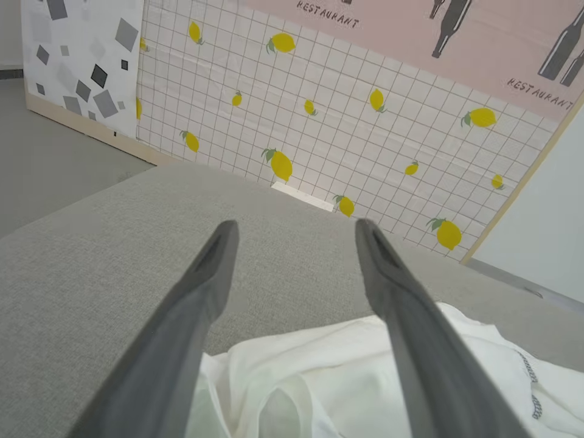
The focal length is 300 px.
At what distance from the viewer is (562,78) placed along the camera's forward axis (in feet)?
2.332

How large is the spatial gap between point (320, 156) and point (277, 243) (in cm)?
64.0

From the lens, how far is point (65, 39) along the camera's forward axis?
981 millimetres

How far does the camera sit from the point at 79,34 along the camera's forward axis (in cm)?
95.8

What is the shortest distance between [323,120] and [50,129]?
1094mm

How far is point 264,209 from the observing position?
1.407 ft

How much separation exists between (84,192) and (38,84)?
0.610 meters

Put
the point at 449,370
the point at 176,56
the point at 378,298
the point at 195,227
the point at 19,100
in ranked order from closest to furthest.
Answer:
the point at 449,370 → the point at 378,298 → the point at 195,227 → the point at 176,56 → the point at 19,100

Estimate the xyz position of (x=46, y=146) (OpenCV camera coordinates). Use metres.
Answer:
(-0.901, -0.267, 1.043)

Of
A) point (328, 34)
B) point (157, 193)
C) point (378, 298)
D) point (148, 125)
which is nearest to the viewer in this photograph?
point (378, 298)

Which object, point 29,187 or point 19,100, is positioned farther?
point 19,100

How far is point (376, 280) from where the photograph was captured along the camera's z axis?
0.288 feet

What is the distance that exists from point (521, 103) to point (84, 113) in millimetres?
1440

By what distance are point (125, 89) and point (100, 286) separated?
1.009m

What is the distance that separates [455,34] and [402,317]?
898 mm

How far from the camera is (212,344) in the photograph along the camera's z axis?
23.6 centimetres

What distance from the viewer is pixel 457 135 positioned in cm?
82.6

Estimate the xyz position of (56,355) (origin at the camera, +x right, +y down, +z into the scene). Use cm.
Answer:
(-16.4, 9.5, 20.1)

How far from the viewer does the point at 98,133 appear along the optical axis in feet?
3.724

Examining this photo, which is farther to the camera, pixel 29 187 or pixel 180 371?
pixel 29 187

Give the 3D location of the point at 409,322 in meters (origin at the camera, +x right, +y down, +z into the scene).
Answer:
(0.028, 0.025, 0.072)

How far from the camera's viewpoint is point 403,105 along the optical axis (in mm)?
826

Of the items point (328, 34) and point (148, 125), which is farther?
point (148, 125)
